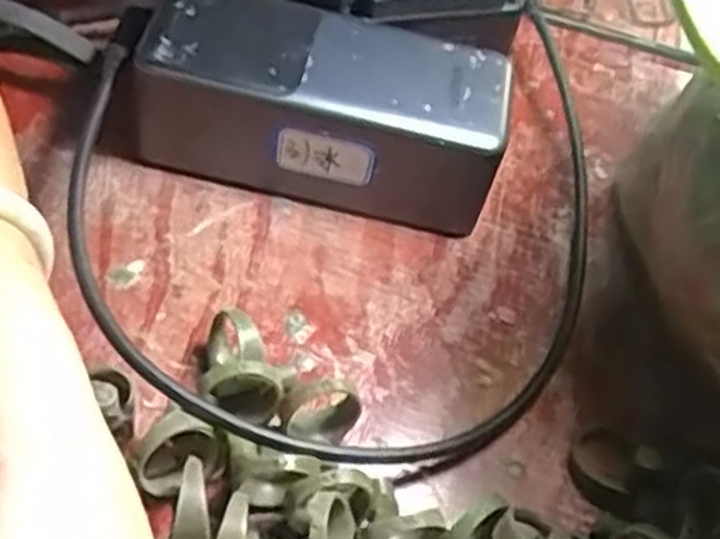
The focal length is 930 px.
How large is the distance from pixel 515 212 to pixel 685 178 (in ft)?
0.270

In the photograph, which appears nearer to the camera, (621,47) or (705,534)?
(705,534)

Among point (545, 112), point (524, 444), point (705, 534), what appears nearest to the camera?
point (705, 534)

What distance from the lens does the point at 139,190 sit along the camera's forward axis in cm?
34.1

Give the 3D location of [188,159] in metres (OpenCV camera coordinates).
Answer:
(-0.062, -0.040, 0.342)

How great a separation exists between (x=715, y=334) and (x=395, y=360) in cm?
10.4

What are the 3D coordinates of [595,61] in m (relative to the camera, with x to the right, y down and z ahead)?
(0.108, -0.096, 0.421)

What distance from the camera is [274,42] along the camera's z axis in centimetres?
32.3

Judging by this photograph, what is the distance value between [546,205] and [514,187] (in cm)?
1.5

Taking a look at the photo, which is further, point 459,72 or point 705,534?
point 459,72

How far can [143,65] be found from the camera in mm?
313

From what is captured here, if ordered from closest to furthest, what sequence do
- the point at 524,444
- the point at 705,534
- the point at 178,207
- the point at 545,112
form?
1. the point at 705,534
2. the point at 524,444
3. the point at 178,207
4. the point at 545,112

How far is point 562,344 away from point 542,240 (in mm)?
47

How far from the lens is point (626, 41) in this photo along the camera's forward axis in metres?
0.437

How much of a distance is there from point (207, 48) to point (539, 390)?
162 mm

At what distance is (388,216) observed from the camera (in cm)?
34.6

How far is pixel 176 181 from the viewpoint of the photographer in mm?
345

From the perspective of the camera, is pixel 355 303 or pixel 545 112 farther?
pixel 545 112

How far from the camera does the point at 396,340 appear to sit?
319 mm

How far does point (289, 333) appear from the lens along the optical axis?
31.4 centimetres

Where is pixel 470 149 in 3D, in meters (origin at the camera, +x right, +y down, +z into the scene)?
(0.038, -0.041, 0.314)

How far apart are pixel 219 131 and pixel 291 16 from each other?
49 mm

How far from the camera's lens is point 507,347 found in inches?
12.76
